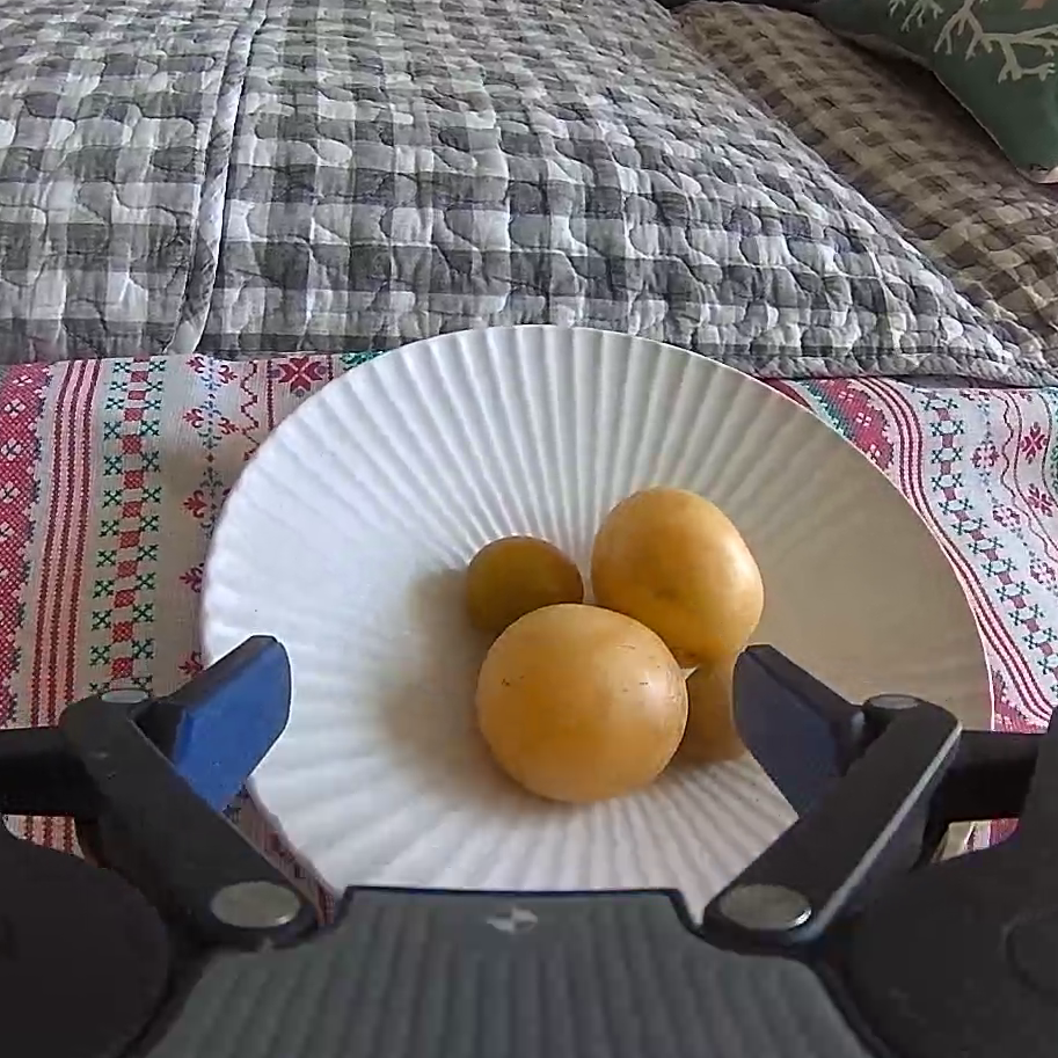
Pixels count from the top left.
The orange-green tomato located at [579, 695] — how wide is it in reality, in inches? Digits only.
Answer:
2.0
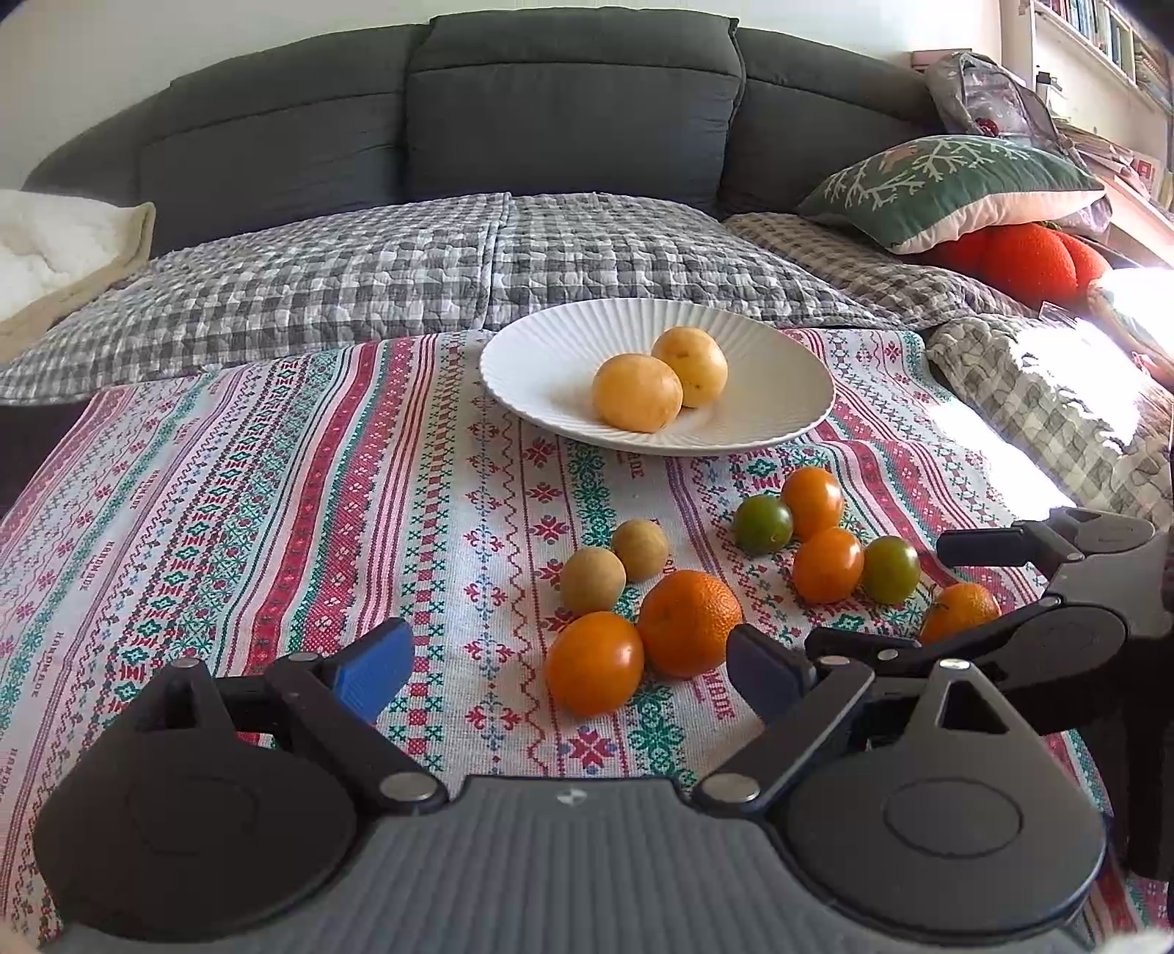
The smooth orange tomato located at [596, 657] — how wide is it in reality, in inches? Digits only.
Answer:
1.2
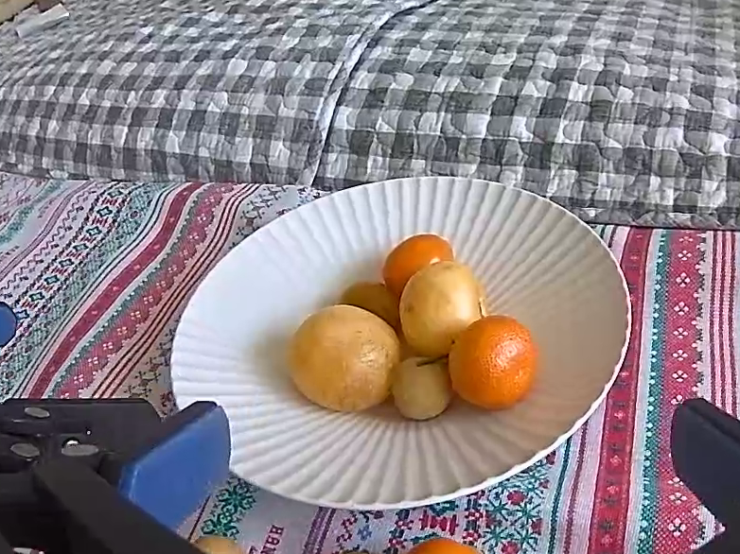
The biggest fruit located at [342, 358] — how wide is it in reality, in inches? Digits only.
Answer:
1.9
